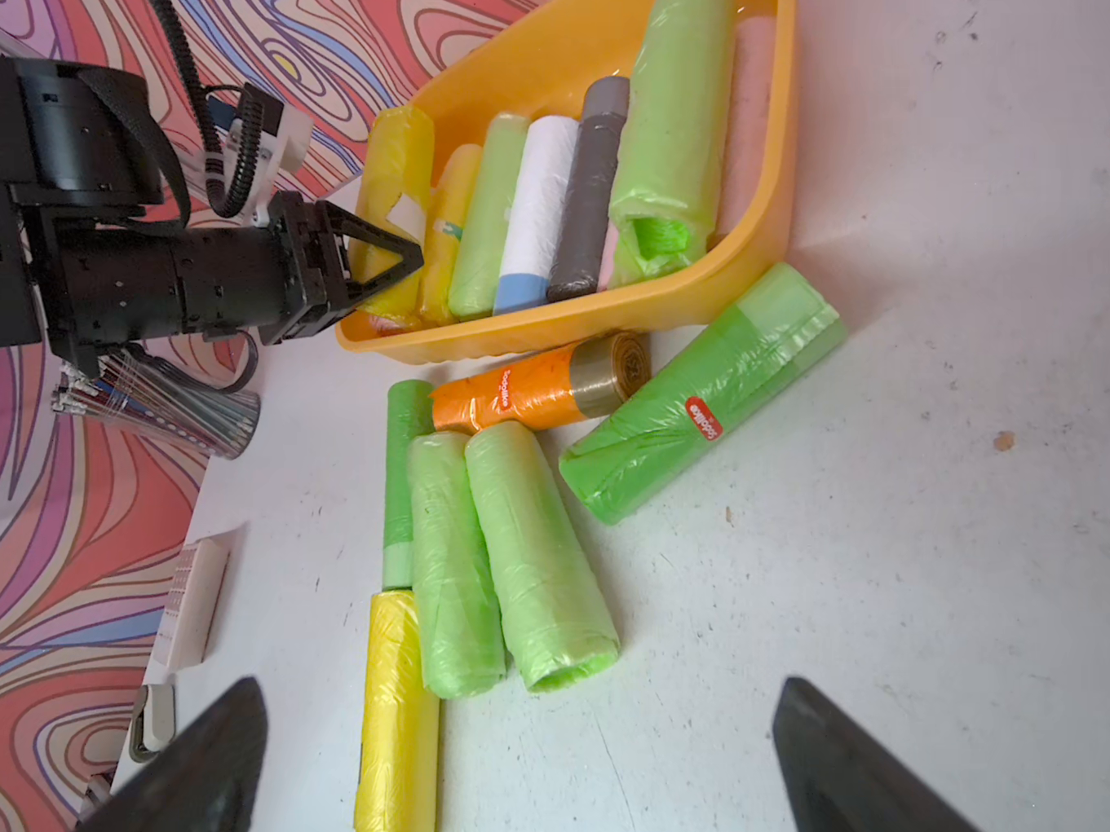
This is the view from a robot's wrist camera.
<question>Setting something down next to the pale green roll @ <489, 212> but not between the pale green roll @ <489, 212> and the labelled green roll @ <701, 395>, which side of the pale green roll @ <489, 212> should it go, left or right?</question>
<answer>left</answer>
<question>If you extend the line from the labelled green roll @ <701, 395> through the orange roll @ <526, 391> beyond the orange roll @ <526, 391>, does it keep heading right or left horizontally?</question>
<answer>left</answer>
